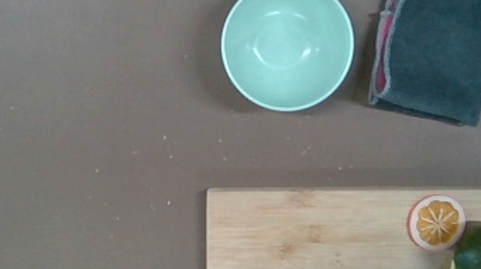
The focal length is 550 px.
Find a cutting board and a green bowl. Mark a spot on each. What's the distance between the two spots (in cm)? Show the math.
Cutting board: pixel (289, 251), depth ≈ 56.0 cm
Green bowl: pixel (289, 33), depth ≈ 53.2 cm
Offset in the image plane ≈ 22.0 cm
Depth offset = 56.0 − 53.2 = 2.8 cm
Distance = √(offset in the image plane² + depth offset²) = √(22.0² + 2.8²) = 22.2 cm
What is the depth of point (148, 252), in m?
0.575
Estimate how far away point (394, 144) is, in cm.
56.0
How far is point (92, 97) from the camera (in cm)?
55.6
